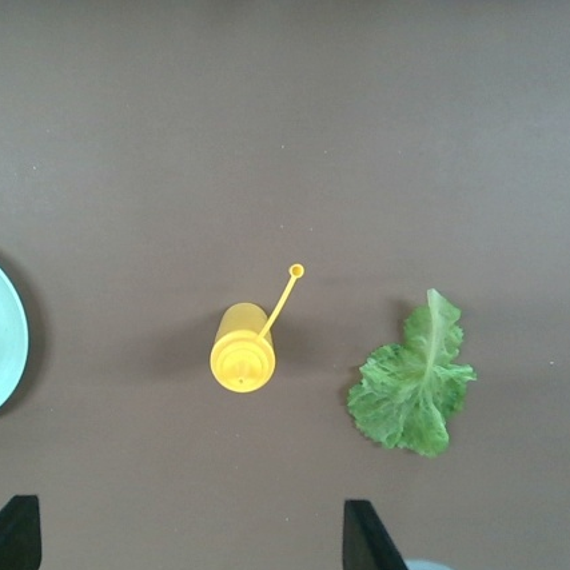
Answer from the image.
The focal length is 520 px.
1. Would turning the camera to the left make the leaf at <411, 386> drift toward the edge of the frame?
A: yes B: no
A
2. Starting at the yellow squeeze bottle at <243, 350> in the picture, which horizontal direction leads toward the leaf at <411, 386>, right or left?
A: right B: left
A
